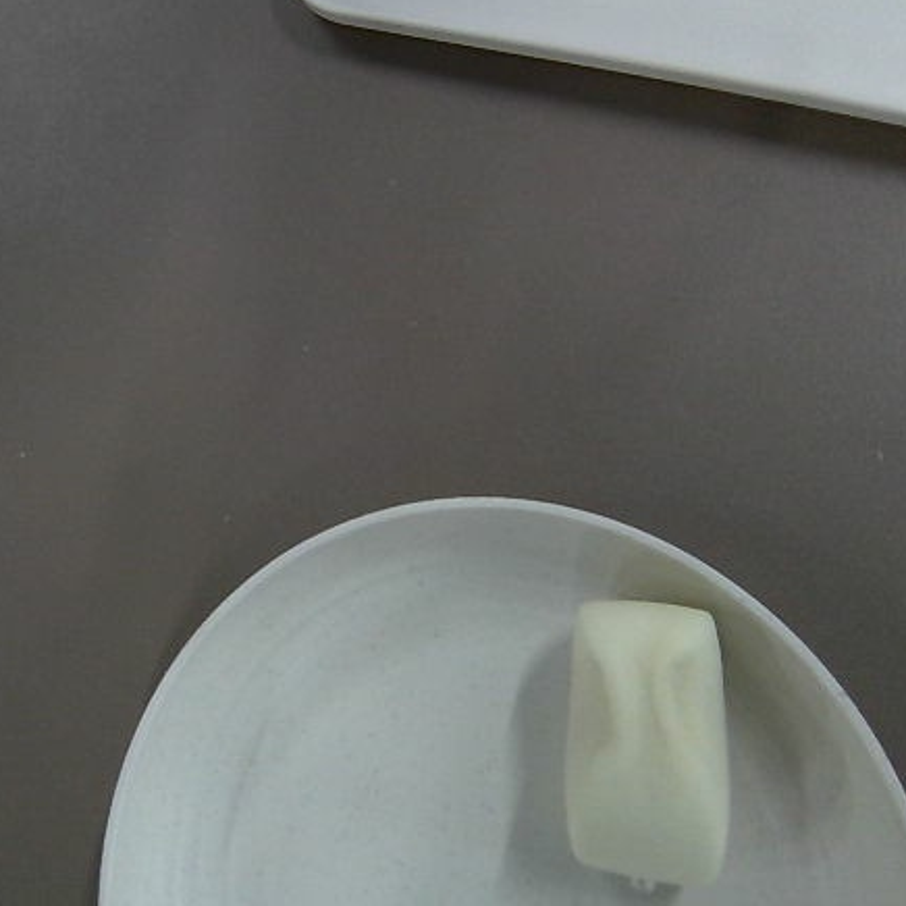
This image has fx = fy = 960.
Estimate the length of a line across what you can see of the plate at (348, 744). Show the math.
Actual size: about 17.4 cm
Edges: (150, 702), (850, 702)
Apparent size = 850 - 150 = 700 px
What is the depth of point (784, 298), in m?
0.276
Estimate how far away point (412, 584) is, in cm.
27.0
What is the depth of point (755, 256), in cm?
28.2
